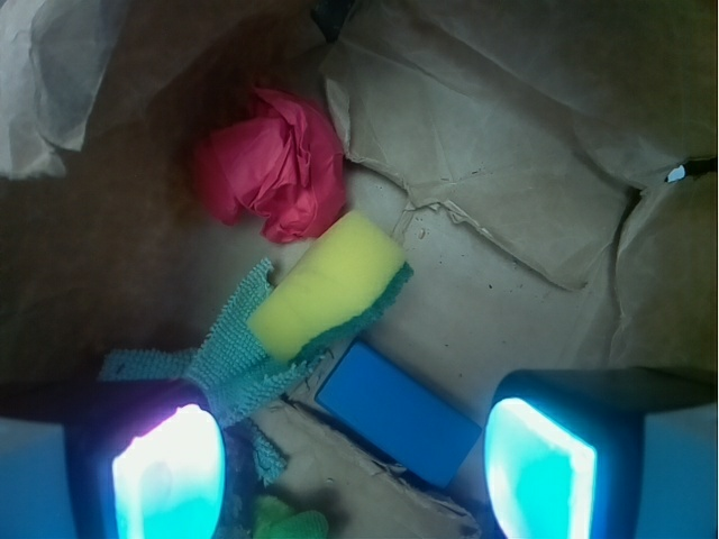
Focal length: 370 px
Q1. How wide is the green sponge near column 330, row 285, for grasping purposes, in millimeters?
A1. 28 millimeters.

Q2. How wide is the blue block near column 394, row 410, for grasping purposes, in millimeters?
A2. 29 millimeters.

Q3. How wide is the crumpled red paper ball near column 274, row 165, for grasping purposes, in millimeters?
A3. 51 millimeters.

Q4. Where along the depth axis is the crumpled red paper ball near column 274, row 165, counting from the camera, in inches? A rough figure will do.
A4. 4 inches.

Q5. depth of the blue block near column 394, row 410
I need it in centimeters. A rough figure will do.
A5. 14 centimeters.

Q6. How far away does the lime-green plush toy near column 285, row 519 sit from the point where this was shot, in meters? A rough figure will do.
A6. 0.13 meters.

